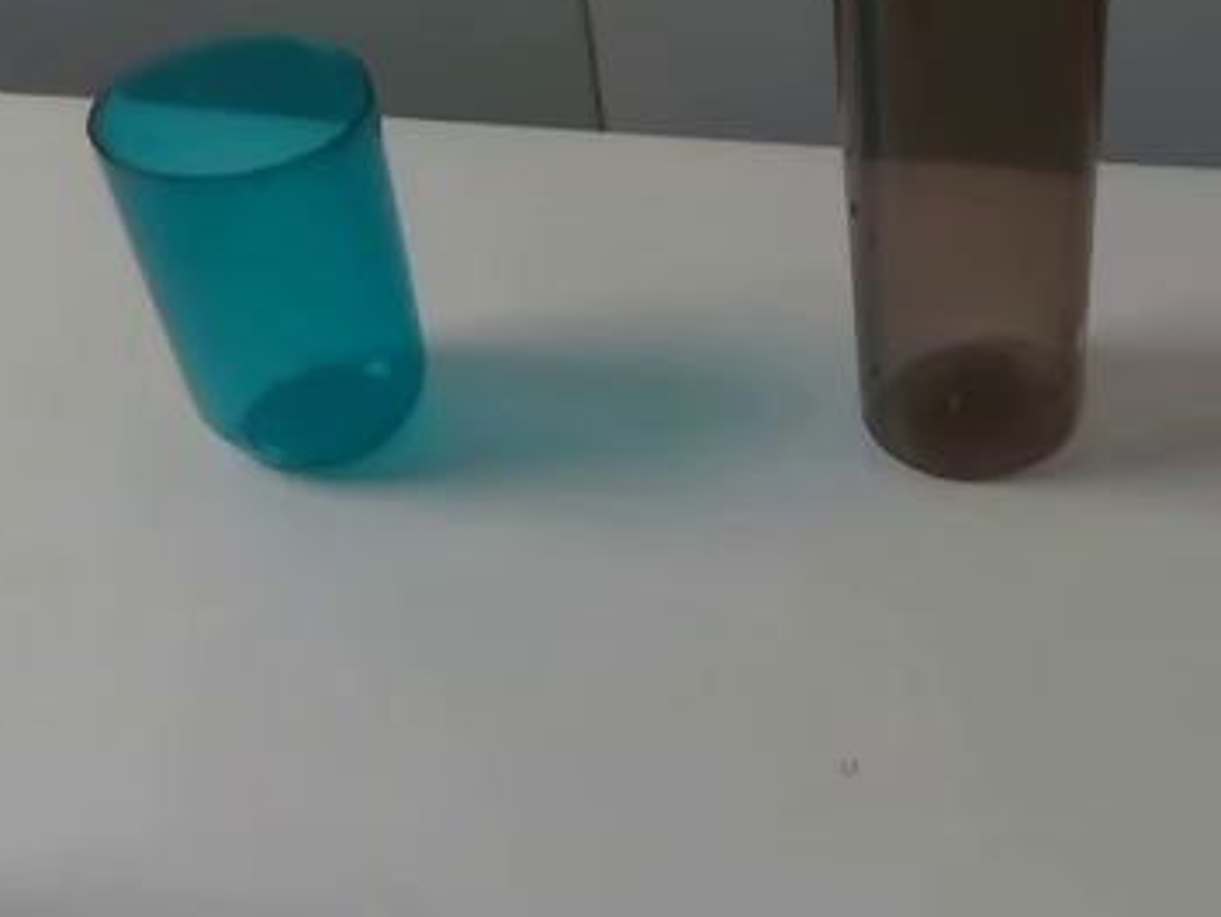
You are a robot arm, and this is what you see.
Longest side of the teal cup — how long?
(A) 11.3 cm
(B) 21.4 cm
A
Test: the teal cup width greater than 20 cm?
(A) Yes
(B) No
B
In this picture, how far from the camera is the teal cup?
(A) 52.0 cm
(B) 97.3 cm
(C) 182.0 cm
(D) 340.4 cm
A
